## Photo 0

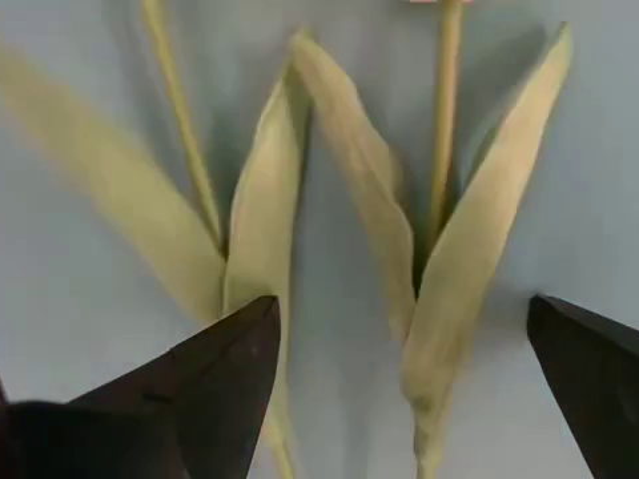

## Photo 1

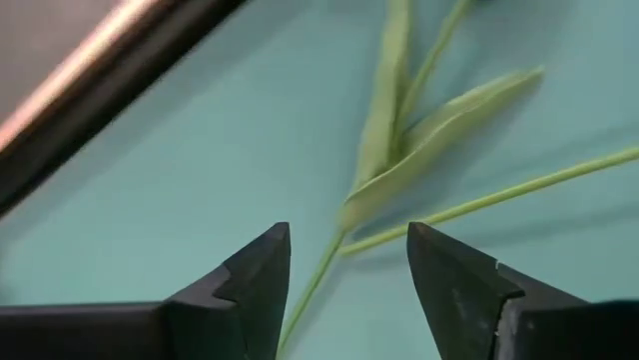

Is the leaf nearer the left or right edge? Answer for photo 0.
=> right
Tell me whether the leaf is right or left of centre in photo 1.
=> right
